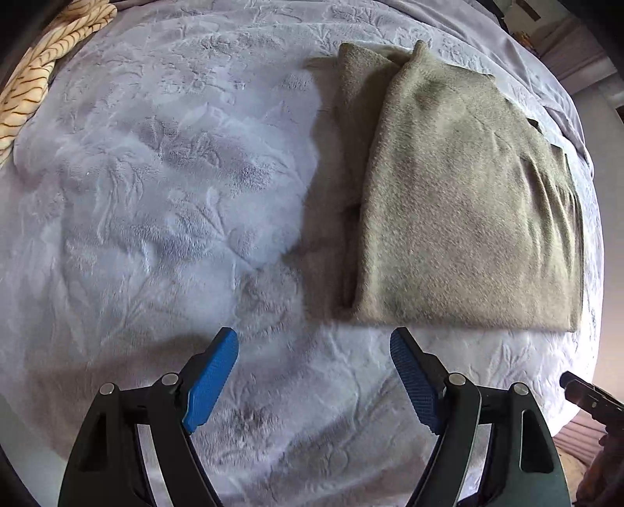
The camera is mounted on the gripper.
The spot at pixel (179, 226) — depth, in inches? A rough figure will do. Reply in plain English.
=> In camera coordinates, the spot at pixel (179, 226) has a depth of 5 in.
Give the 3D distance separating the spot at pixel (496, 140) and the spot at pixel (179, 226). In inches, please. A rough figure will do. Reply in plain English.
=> The spot at pixel (179, 226) lies at a distance from the spot at pixel (496, 140) of about 11 in.
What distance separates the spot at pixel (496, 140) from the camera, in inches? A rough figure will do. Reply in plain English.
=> The camera depth at the spot at pixel (496, 140) is 6 in.
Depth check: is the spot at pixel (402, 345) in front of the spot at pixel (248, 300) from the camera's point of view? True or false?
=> True.
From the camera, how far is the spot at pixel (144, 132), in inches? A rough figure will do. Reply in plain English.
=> Relative to the camera, the spot at pixel (144, 132) sits at a depth of 4 in.
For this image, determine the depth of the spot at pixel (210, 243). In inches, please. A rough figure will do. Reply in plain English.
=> From where the picture was taken, the spot at pixel (210, 243) is about 5 in away.
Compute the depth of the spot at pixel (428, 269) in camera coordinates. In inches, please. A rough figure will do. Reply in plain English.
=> From the lens, the spot at pixel (428, 269) is about 5 in away.
